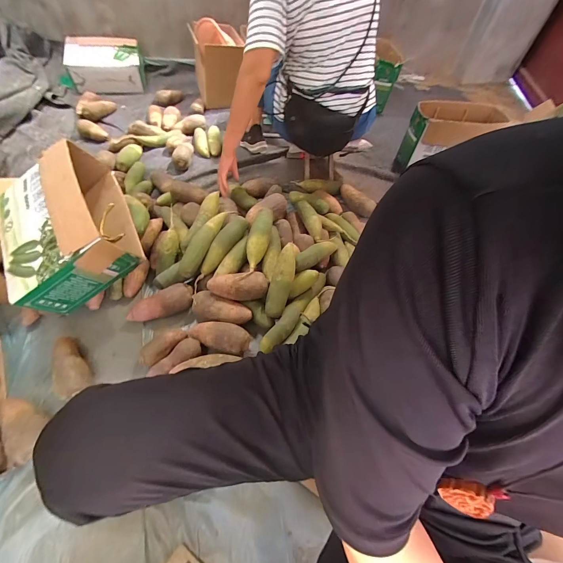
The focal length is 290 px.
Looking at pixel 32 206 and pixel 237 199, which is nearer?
pixel 32 206

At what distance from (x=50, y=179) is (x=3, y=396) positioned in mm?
546

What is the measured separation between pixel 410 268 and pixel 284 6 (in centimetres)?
97.1

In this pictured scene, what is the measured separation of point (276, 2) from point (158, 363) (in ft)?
3.23

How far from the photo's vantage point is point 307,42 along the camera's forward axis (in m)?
0.85

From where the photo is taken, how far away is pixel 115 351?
0.79 m

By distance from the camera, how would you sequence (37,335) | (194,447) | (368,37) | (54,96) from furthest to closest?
1. (54,96)
2. (368,37)
3. (37,335)
4. (194,447)

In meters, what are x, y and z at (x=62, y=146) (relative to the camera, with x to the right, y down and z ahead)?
(-0.563, -0.347, 0.748)

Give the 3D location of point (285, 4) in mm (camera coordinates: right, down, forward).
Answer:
(11, -738, 775)

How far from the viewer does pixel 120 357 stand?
2.560 feet

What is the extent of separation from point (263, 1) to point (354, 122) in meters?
0.45

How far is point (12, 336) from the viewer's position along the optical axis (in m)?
0.82

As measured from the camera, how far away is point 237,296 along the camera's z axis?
2.635ft

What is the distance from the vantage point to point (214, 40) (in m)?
1.49

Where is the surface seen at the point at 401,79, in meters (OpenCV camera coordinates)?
(0.865, -1.455, 2.098)

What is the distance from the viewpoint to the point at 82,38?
5.557 feet

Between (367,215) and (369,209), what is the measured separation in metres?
0.03

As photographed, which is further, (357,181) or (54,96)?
(54,96)

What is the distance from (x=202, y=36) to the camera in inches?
58.49

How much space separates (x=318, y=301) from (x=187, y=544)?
24.08 inches

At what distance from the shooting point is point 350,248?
104.4 centimetres

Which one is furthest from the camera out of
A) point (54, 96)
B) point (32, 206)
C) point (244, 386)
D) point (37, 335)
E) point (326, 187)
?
point (54, 96)
